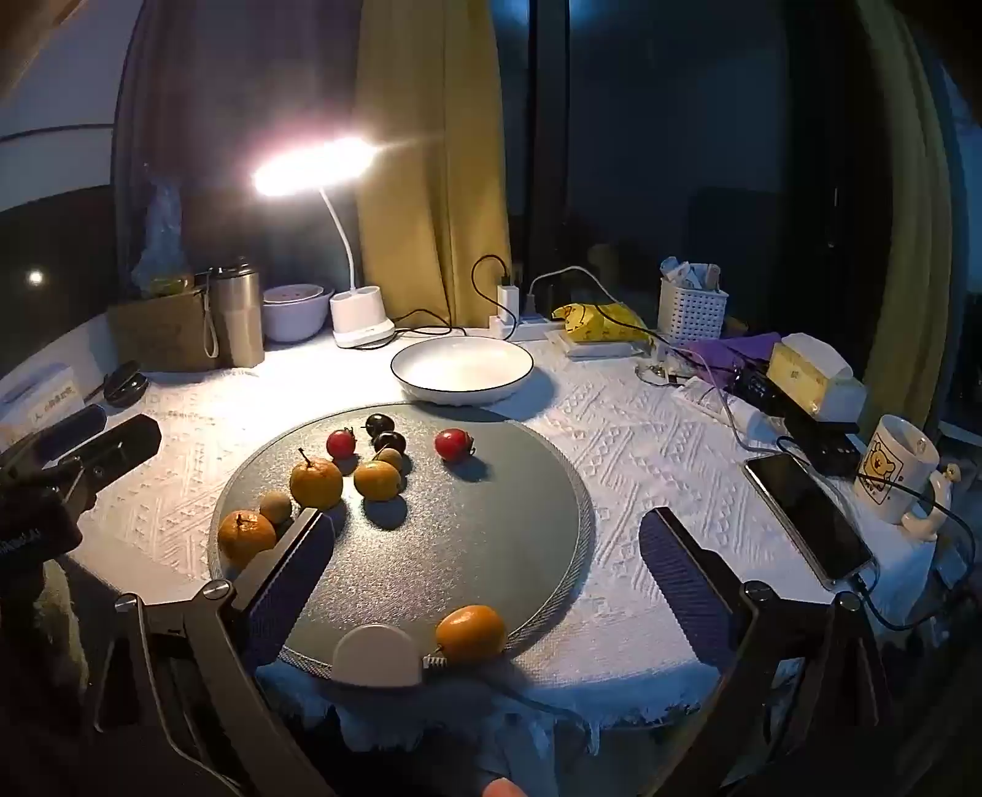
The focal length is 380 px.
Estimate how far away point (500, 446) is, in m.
0.355
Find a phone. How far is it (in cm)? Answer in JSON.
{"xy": [799, 496], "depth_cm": 25.7}
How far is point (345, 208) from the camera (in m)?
0.562
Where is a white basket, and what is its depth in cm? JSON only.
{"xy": [690, 314], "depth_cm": 53.0}
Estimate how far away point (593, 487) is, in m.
0.307
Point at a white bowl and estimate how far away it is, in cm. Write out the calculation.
Location: (458, 372)
Edge pixels: (391, 369), (531, 372)
Size in the image = sqrt((531 - 391)^2 + (372 - 369)^2) = 140 px
True size: about 17.3 cm
Depth = focal length * true size / size in the image = 380 * 17.3 / 140 = 47.0 cm
